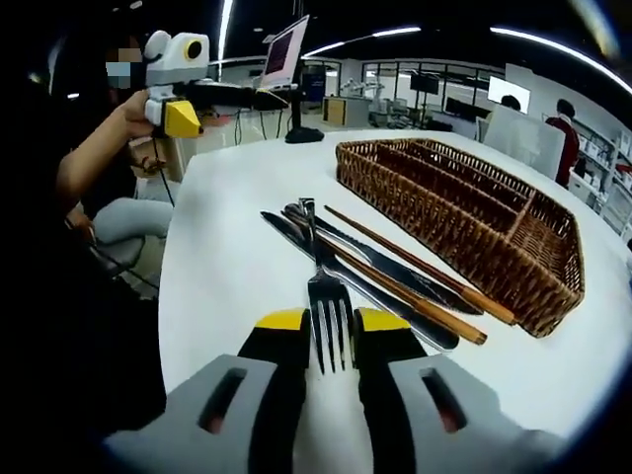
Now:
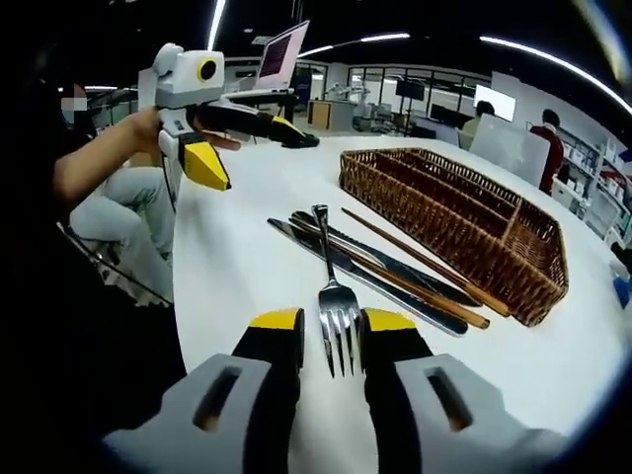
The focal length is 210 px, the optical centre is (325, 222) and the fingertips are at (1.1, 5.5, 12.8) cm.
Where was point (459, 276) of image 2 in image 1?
[457, 277]
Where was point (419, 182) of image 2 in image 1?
[420, 173]
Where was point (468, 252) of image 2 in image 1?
[468, 249]
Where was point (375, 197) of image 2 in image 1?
[370, 189]
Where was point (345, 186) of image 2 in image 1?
[341, 178]
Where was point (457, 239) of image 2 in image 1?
[455, 234]
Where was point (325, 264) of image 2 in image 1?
[313, 261]
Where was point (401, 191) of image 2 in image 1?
[393, 181]
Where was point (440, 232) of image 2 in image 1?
[437, 226]
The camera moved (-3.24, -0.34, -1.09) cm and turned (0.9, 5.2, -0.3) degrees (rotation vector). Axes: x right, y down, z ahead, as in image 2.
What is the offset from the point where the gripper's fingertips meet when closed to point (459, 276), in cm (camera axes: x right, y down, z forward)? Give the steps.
Match in image 1: (457, 277)
Lens distortion: too large to triangulate
Depth by eye ~ 18.1 cm
Right of the camera ~ 13.9 cm
Down from the camera ~ 5.6 cm
Offset = (right, down, depth) - fingertips = (13.9, 5.6, 18.1) - (1.1, 5.5, 12.8) = (12.8, 0.1, 5.3) cm
Would the fingertips close on that exact spot? no
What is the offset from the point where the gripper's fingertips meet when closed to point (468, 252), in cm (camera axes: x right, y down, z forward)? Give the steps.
Match in image 1: (468, 249)
Lens distortion: too large to triangulate
Depth by eye ~ 17.3 cm
Right of the camera ~ 14.2 cm
Down from the camera ~ 3.0 cm
Offset = (right, down, depth) - fingertips = (14.2, 3.0, 17.3) - (1.1, 5.5, 12.8) = (13.1, -2.5, 4.5) cm
Would the fingertips close on that exact spot? no
